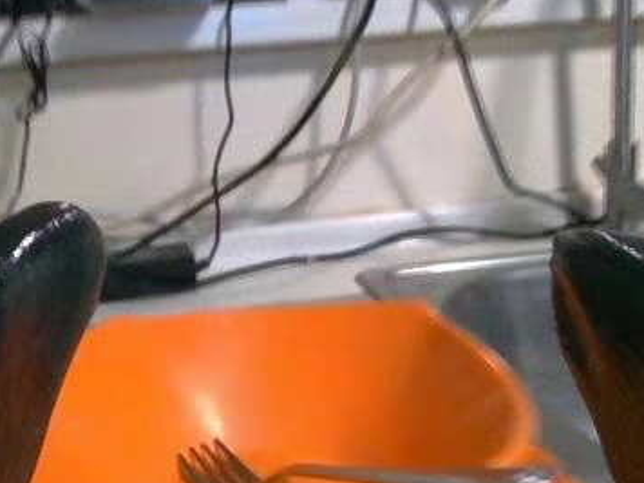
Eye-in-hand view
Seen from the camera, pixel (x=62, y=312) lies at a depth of 8.9 cm.
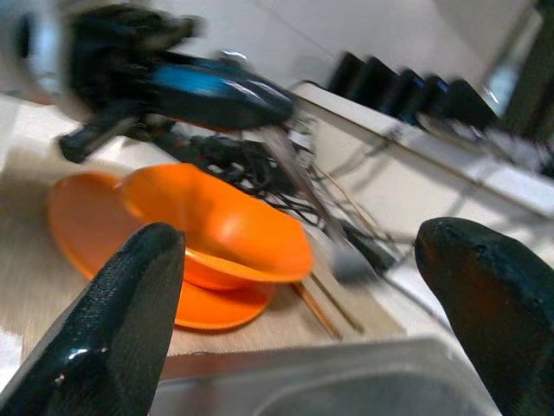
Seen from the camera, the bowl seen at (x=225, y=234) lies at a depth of 37.9 cm.
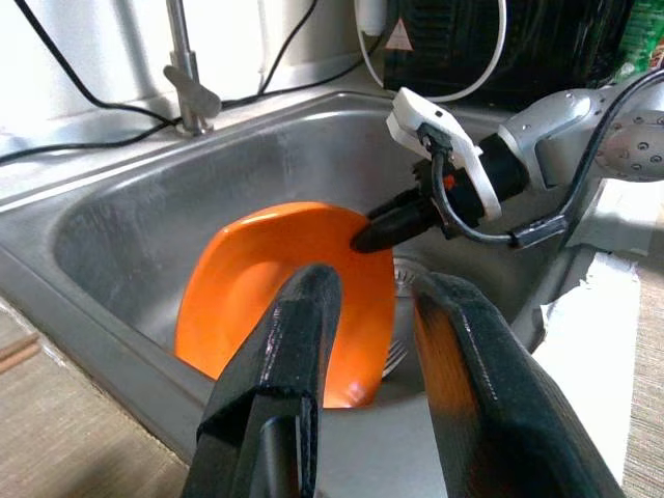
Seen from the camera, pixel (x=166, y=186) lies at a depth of 43.9 cm.
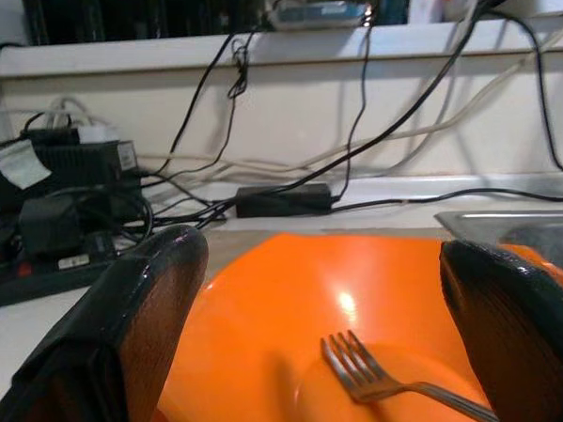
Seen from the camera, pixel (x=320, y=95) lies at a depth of 54.4 cm.
